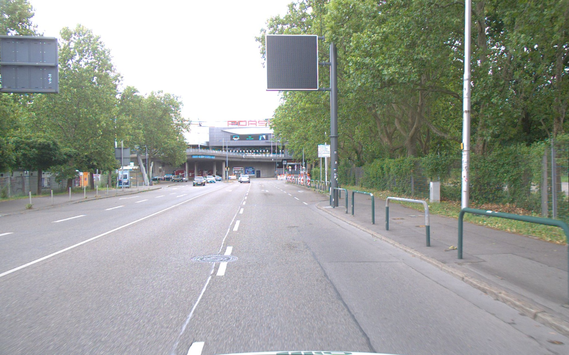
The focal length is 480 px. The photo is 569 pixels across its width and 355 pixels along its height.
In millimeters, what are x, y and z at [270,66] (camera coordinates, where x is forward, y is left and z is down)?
(21837, 853, -4726)

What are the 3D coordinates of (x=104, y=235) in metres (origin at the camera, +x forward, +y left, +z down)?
(12.69, 4.89, 1.53)

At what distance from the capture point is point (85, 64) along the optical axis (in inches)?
1660

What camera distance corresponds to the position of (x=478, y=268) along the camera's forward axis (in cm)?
755

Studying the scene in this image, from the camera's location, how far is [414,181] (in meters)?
26.3

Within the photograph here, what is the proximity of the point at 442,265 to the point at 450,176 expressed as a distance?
15.5 m

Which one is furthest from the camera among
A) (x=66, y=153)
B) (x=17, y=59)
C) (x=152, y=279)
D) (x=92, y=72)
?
(x=92, y=72)

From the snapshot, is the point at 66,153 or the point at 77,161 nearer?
the point at 66,153

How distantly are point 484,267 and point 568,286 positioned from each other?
4.99 ft

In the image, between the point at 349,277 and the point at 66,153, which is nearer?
the point at 349,277

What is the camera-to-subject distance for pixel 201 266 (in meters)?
8.09

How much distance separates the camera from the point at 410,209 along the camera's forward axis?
19.5 meters

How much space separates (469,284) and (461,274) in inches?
15.2

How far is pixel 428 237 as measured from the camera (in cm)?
1111

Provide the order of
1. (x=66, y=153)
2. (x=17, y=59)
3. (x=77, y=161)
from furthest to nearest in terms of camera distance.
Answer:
(x=77, y=161)
(x=66, y=153)
(x=17, y=59)

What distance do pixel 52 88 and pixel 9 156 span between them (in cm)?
920

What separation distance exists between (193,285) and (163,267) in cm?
145

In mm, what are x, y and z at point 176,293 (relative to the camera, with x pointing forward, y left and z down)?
(6353, 1499, 1511)

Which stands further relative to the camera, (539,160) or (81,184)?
(81,184)

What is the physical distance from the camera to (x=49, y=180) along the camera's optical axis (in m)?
40.6

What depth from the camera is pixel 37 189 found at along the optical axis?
38278mm

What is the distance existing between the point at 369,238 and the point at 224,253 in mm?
4184

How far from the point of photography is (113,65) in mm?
44795
